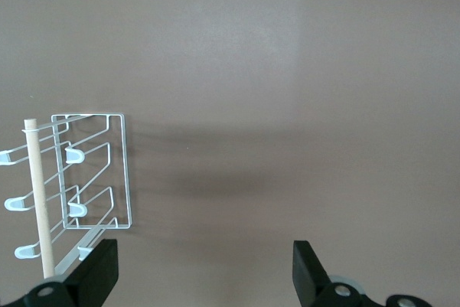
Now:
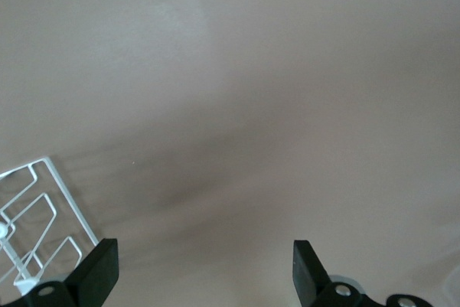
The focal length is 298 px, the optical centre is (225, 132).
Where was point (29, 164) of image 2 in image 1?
[107, 115]
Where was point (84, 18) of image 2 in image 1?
[201, 17]
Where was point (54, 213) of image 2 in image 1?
[108, 163]
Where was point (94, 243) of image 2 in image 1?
[126, 203]
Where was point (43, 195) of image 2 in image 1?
[106, 144]
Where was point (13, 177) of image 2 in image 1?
[90, 119]
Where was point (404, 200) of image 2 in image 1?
[415, 286]
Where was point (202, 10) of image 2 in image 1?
[298, 45]
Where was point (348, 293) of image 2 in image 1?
on the gripper
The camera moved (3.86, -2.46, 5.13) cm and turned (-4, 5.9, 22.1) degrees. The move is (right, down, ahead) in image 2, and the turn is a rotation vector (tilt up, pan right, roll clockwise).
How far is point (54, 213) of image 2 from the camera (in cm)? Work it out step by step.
Same point in image 1: (108, 163)
Lens distortion: small
With the camera's turn undone = (108, 163) rotated by (4, -5.9, -22.1) degrees = (91, 193)
Disparity in x = 91 - 54 = 37 px
Pixels from centre = 91 - 225 = -134 px
Depth = (focal length * move right - pixels from centre * move ahead) / disparity = (298 * 3.86 - (-134) * 5.13) / 37 = (1150.28 - (-687.42)) / 37 = 1837.7 / 37 = 49.7 cm
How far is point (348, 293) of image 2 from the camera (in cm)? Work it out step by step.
Same point in image 1: it moves with the camera, so can't triangulate
Estimated depth ~ 10.1 cm
